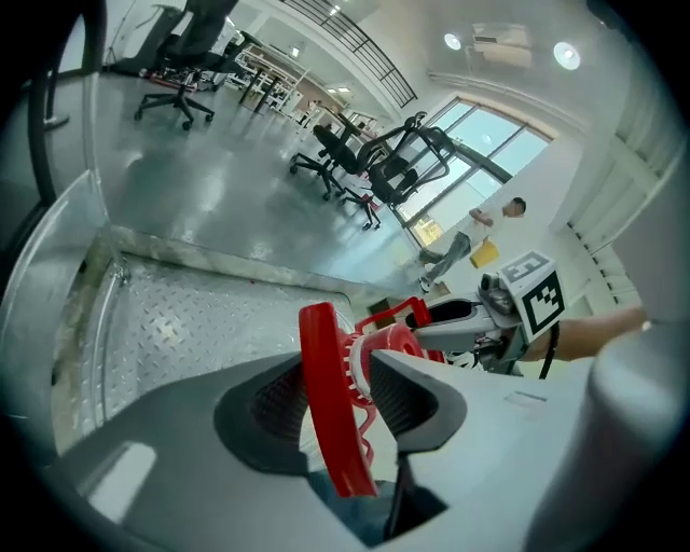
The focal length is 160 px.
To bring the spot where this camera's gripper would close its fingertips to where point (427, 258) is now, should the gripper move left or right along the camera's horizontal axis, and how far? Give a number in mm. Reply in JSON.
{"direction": "right", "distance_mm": 1733}

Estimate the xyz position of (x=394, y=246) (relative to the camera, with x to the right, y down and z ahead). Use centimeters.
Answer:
(67.0, -35.3, 208.6)

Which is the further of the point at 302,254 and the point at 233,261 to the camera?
the point at 302,254

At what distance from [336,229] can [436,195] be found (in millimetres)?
3712

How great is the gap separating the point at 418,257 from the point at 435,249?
0.375 metres

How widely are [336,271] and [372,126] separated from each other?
6.586 ft

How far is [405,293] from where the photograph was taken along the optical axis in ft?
4.602

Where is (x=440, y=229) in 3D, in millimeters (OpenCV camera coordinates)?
(2244, -1017, 3376)

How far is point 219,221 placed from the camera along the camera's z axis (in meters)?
0.520

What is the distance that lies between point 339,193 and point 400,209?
10.234ft

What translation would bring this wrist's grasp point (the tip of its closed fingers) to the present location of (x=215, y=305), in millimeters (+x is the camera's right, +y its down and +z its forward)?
(-440, 57, 349)

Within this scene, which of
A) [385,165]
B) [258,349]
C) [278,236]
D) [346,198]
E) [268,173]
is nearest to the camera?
[258,349]

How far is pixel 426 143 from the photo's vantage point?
1029 millimetres

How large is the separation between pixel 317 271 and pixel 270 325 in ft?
1.052

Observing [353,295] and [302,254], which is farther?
[353,295]

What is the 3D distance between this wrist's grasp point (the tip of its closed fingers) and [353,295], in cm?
95.1

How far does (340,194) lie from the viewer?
1.715 m

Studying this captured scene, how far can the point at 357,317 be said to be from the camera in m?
1.216

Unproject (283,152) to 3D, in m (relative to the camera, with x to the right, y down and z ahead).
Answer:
(-0.635, -1.268, 1.422)

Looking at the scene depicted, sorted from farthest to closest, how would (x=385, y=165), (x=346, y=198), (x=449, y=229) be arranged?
(x=449, y=229) → (x=346, y=198) → (x=385, y=165)

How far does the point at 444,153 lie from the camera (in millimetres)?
1060

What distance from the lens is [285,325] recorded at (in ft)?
1.982

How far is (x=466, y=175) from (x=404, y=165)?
322.7 centimetres

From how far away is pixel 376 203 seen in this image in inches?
91.60

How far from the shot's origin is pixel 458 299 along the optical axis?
0.209 metres

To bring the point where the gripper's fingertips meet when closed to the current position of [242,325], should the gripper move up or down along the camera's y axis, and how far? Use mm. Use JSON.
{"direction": "down", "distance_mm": 126}

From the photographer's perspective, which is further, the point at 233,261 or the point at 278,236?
the point at 278,236
